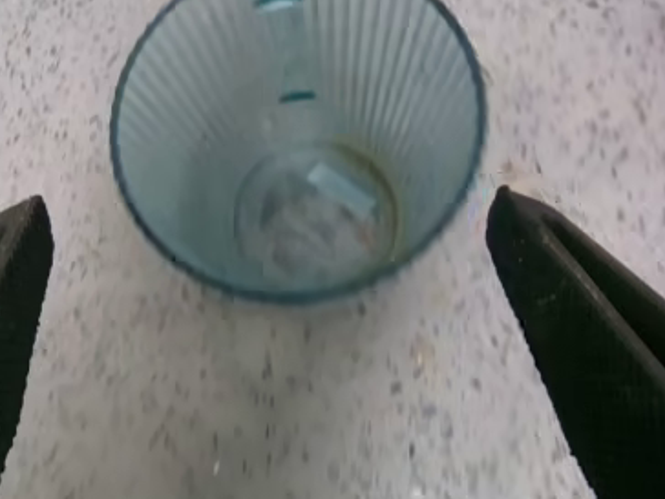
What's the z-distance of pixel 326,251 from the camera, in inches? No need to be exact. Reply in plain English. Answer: The camera is separated from pixel 326,251 by 9in.
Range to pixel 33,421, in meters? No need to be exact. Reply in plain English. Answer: Pixel 33,421 sits 0.22m from the camera.
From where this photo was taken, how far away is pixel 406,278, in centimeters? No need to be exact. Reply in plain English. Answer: Pixel 406,278 lies at roughly 23cm from the camera.
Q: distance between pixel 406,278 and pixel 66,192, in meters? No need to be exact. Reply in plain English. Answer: Taking depth into account, pixel 406,278 and pixel 66,192 are 0.15m apart.
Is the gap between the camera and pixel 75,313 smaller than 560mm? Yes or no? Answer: yes
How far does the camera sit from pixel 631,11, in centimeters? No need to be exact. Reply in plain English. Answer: Relative to the camera, pixel 631,11 sits at a depth of 25cm.
